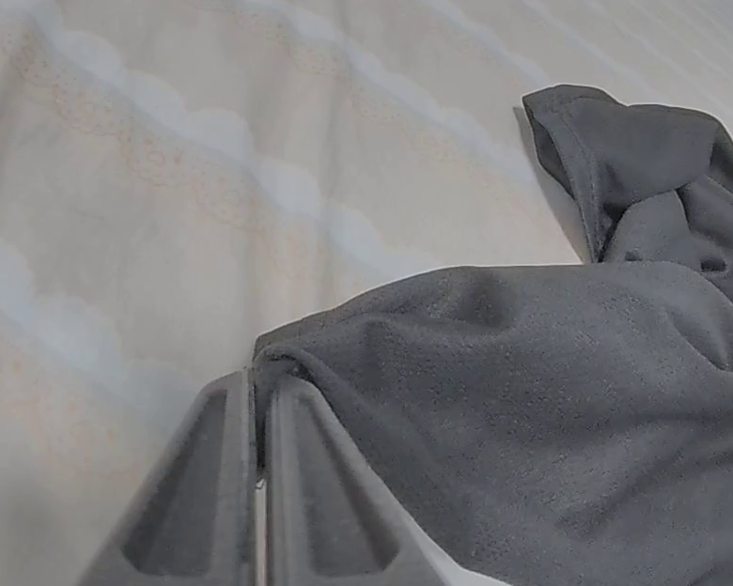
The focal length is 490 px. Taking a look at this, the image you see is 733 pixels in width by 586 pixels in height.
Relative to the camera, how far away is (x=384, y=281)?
0.159 meters

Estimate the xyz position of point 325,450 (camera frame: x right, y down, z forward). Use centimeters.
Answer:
(-0.6, 2.4, 7.6)

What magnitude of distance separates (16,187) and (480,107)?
191 millimetres

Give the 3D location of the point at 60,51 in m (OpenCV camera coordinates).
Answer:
(-0.104, -0.078, 0.130)

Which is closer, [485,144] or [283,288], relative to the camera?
[283,288]

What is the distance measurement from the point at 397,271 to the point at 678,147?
16.7cm

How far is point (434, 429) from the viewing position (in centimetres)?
12.5

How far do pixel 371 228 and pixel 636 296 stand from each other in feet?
0.279

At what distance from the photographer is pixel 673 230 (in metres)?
0.196

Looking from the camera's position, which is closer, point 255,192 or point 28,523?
point 28,523

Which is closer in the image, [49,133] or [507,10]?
[49,133]

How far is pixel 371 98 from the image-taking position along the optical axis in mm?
185

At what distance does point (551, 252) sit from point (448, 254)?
0.169 feet

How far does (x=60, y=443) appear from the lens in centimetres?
10.2

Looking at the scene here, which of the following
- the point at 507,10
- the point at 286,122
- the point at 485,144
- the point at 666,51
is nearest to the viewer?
the point at 286,122

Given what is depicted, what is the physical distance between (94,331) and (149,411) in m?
0.025

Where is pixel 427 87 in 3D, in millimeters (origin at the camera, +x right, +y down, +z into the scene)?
(29, -88, 202)

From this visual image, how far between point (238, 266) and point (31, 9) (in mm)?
124

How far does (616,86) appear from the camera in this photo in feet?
0.930

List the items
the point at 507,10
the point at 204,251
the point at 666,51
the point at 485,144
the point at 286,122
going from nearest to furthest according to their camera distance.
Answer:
1. the point at 204,251
2. the point at 286,122
3. the point at 485,144
4. the point at 507,10
5. the point at 666,51

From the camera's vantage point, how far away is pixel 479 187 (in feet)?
0.633

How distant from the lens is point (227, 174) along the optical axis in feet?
0.478

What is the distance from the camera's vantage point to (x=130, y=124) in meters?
0.135
